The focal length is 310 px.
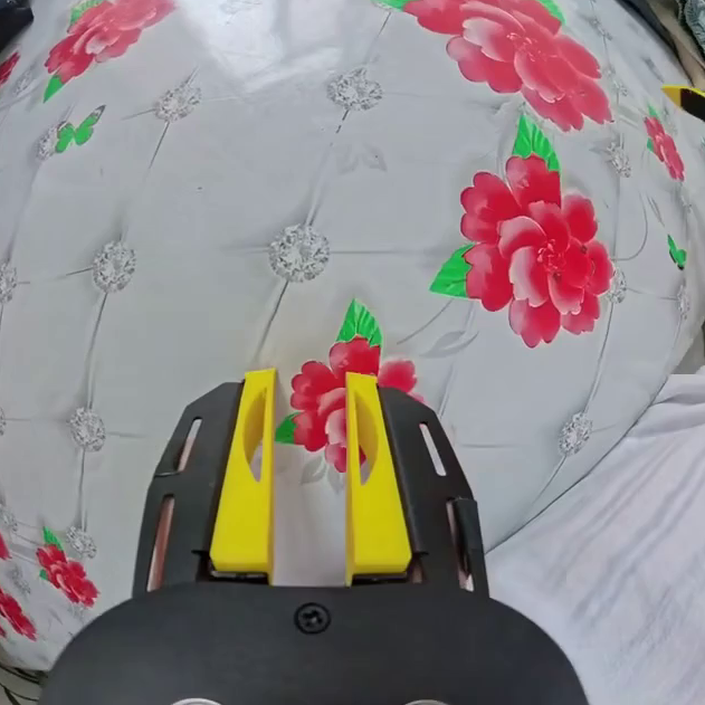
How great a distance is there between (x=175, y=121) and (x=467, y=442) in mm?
328

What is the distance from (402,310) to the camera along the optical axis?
0.684 feet

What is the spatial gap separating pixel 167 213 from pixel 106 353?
0.11 metres

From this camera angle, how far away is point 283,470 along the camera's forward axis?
208mm

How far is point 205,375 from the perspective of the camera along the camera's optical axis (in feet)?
0.65

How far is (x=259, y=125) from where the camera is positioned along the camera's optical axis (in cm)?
18.6

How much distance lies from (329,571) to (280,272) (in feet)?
0.76

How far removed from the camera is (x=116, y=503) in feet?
0.64

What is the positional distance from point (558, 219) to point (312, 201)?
0.20 m

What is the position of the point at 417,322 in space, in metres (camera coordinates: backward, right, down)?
(-0.210, 0.044, -0.021)

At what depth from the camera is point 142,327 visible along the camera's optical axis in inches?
7.47

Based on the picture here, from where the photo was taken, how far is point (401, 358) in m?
0.21

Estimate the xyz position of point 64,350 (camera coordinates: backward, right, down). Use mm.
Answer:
(-182, -227, -6)

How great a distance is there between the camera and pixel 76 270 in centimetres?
17.8

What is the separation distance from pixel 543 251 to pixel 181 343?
0.28m

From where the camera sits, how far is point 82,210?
0.571ft

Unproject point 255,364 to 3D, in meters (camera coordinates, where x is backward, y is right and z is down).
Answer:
(-0.201, -0.064, 0.008)

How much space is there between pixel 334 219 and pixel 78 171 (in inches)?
8.65
